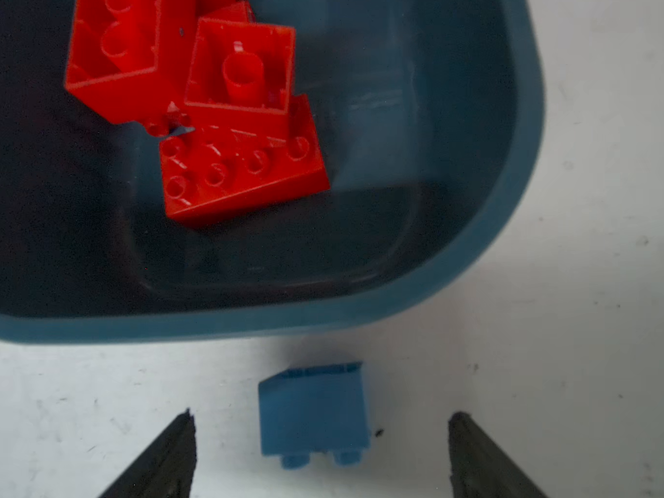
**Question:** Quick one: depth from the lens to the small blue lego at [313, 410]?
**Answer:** 9.4cm

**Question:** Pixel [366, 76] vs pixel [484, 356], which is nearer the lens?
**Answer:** pixel [484, 356]

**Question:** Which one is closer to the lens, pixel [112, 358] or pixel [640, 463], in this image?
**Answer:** pixel [640, 463]

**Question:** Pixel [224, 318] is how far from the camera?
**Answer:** 6.8cm

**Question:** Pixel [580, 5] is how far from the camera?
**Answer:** 14.3cm

